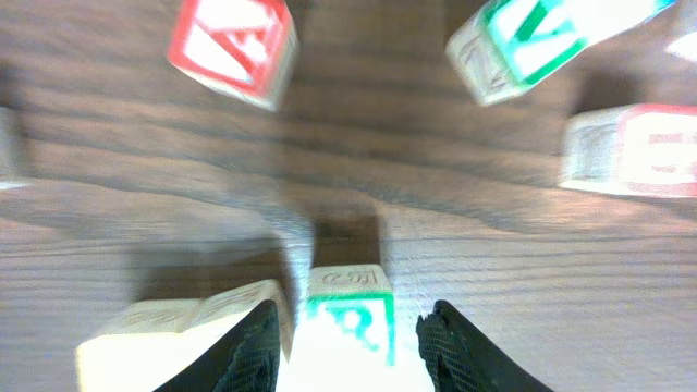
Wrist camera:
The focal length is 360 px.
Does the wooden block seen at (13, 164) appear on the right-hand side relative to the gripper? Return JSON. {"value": false}
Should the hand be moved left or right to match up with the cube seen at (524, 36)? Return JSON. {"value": "right"}
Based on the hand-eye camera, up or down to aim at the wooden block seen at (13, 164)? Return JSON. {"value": "up"}
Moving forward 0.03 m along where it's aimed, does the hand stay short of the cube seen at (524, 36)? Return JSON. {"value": true}
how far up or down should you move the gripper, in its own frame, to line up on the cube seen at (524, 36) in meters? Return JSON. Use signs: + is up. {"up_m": 0.069}
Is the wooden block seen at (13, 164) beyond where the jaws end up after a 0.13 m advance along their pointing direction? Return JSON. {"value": false}
